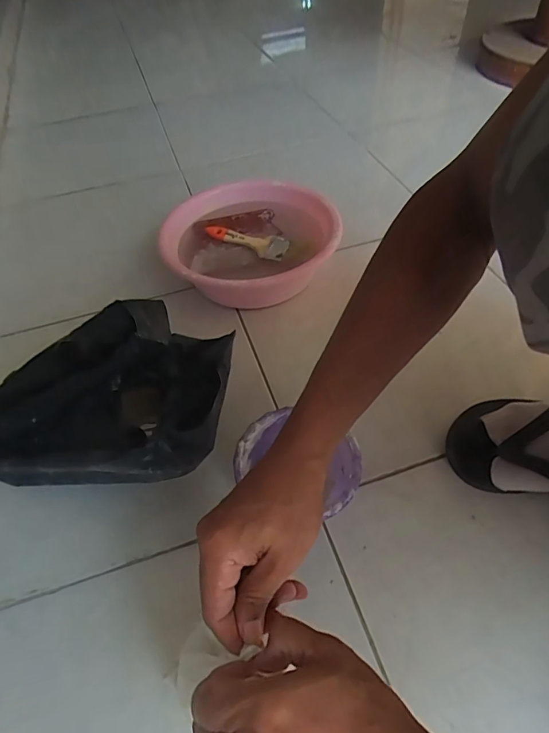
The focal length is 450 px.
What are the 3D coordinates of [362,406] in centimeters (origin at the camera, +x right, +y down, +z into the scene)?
(6.6, 3.0, 33.7)

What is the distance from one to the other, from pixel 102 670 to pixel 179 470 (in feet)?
0.62

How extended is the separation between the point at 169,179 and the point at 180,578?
866 mm

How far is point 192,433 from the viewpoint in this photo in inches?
15.96

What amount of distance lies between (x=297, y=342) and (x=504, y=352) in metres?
0.28

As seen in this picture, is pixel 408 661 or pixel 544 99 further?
pixel 408 661

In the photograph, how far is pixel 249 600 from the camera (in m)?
0.29

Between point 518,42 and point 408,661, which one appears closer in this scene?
point 408,661

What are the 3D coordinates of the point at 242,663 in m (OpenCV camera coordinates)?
(-0.020, 0.182, 0.275)

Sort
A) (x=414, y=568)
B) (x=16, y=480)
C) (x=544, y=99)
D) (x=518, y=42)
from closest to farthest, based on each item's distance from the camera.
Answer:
(x=544, y=99)
(x=414, y=568)
(x=16, y=480)
(x=518, y=42)

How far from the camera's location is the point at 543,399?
0.53 metres

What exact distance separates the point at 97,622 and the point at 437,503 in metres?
0.36

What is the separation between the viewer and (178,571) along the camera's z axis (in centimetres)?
45.3

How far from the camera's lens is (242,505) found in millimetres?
287

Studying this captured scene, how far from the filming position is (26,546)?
47.0cm

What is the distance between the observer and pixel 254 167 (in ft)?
3.71

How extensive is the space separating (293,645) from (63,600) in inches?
11.43

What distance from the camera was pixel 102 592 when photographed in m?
0.44

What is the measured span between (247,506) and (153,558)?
0.23 m

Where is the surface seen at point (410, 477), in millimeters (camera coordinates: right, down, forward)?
(152, 124, 503)

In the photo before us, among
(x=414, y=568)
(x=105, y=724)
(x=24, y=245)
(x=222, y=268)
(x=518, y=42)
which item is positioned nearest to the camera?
(x=105, y=724)

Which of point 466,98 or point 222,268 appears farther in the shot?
point 466,98

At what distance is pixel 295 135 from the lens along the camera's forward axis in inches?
47.07
